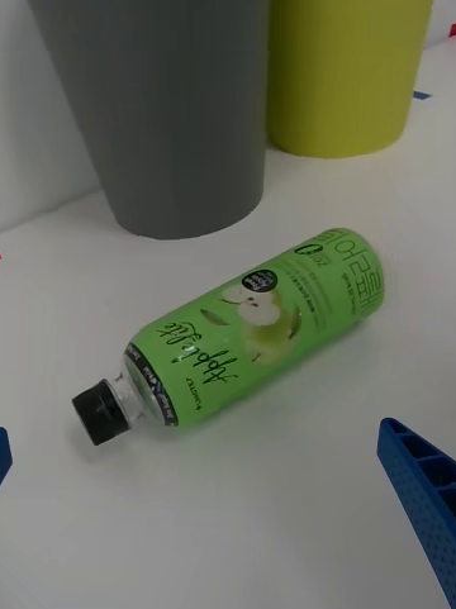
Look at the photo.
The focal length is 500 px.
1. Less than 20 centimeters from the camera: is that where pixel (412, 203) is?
nope
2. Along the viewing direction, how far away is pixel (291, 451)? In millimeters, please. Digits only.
280
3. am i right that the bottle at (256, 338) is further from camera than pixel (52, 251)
nope
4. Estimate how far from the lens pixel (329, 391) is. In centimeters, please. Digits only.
30.8
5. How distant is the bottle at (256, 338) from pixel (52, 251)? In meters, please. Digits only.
0.270
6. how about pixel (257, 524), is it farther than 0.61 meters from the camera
nope
